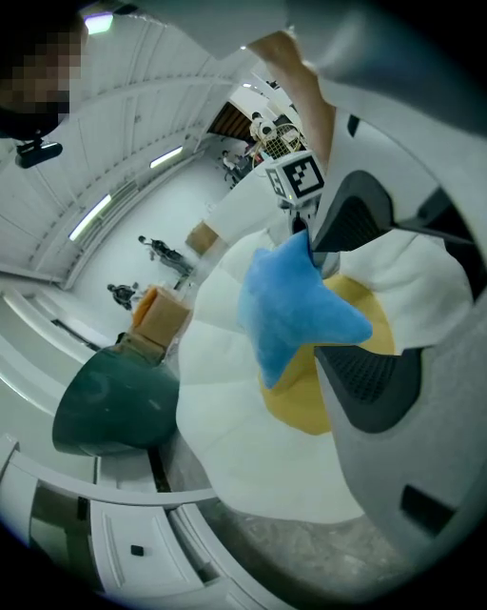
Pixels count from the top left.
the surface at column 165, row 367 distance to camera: 1.30 m
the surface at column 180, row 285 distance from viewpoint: 3.84 m
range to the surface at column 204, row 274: 2.35 m
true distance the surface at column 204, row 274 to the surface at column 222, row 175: 5.03 m
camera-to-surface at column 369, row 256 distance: 0.29 m
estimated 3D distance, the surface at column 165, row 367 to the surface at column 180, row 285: 2.93 m
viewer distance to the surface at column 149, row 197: 3.28 m
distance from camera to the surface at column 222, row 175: 4.64 m
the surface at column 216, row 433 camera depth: 0.27 m
